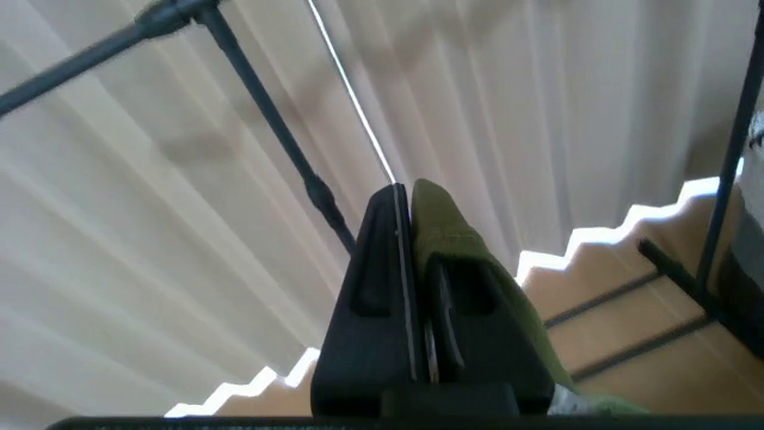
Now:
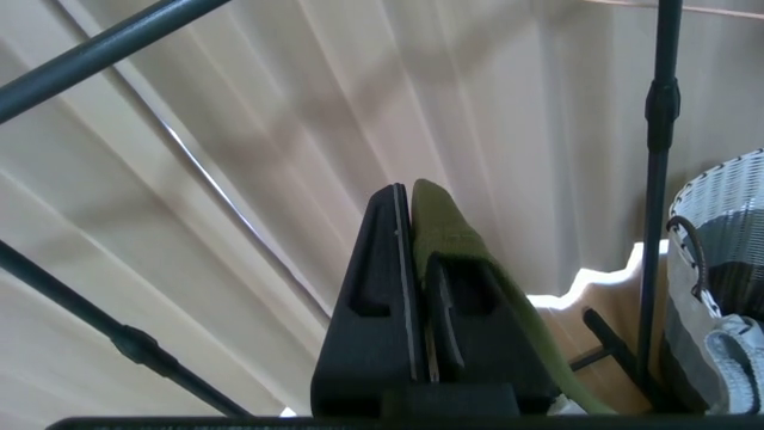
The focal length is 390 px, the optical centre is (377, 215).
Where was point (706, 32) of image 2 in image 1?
out of view
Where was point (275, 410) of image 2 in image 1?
hidden
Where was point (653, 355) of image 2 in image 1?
[711, 271]
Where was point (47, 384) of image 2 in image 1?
[175, 276]
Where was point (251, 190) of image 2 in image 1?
[389, 86]
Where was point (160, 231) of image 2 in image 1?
[306, 122]
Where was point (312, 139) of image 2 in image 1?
[447, 40]
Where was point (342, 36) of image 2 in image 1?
out of view
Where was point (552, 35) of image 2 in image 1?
out of view
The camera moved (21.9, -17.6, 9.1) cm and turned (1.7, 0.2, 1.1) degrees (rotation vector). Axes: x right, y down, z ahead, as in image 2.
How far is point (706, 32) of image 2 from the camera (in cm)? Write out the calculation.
Same point in image 1: out of view, so can't triangulate
Depth by eye ≈ 64.7 cm
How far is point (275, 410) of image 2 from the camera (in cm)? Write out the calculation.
Same point in image 1: hidden, so can't triangulate
Depth by eye ≈ 104.5 cm
